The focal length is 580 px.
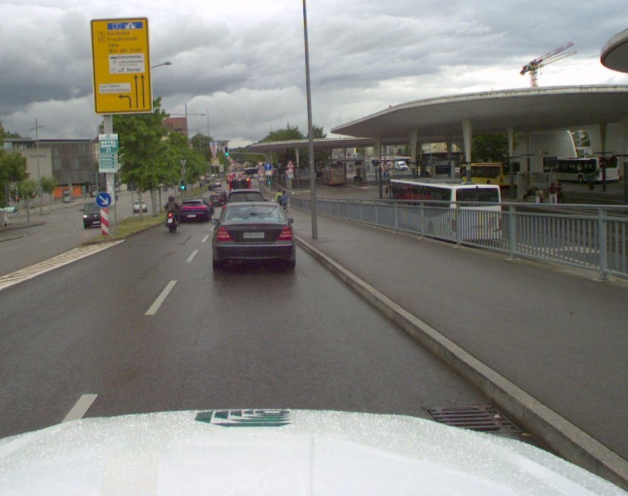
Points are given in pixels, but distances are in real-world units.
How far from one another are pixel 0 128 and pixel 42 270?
52735 millimetres

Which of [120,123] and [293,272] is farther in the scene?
[120,123]

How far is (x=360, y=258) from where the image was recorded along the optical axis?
11831mm

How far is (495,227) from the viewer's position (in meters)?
11.5

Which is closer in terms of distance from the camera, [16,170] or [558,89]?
[558,89]

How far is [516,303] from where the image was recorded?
273 inches

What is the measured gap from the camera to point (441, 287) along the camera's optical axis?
826 cm

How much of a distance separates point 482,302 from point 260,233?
16.1ft

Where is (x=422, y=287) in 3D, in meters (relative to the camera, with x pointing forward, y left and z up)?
(8.26, -1.41, -0.51)

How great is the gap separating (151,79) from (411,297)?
17.5 meters

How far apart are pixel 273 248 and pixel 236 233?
745 mm

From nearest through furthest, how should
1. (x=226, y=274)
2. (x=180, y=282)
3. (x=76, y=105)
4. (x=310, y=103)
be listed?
(x=180, y=282) → (x=226, y=274) → (x=310, y=103) → (x=76, y=105)

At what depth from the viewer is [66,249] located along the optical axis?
61.6 feet

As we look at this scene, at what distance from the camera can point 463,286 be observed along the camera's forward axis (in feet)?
26.9

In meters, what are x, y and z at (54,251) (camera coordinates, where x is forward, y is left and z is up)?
(18.04, 8.62, -0.14)

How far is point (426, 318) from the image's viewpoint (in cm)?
644

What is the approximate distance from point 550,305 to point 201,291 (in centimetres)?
482

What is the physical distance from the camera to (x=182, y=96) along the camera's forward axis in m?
22.0

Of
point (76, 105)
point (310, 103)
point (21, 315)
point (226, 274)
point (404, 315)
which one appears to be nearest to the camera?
point (404, 315)

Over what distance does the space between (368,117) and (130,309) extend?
37.6m

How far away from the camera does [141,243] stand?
60.3 ft

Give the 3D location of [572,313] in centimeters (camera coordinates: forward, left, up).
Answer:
(638, -255, -62)

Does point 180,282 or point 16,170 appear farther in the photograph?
point 16,170
